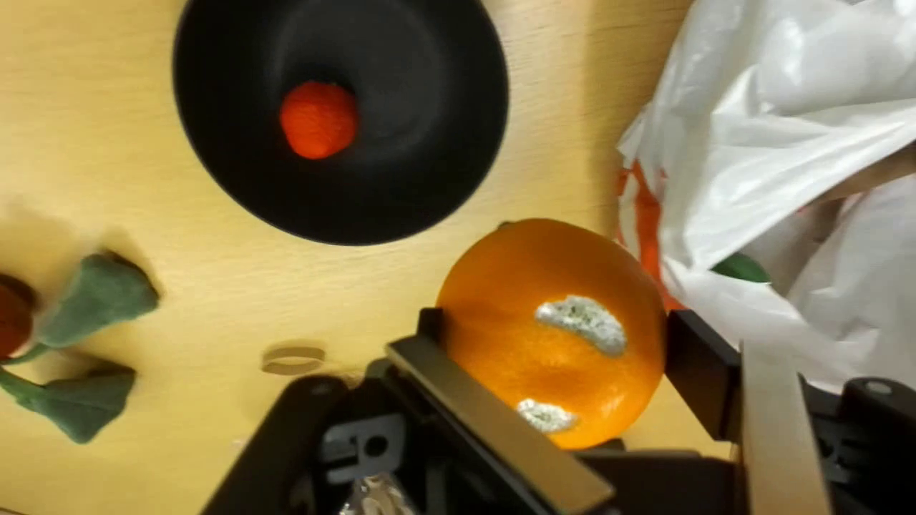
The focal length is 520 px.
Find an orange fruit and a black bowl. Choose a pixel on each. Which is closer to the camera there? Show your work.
Orange fruit: at (549, 332), depth ≈ 13.9 cm
Black bowl: at (416, 161), depth ≈ 35.2 cm
Comparison: 13.9 < 35.2
Closer: orange fruit
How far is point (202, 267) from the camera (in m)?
0.42
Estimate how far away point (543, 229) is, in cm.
15.8
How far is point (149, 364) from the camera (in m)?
0.48
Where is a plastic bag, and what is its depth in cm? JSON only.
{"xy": [745, 183], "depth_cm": 23.1}
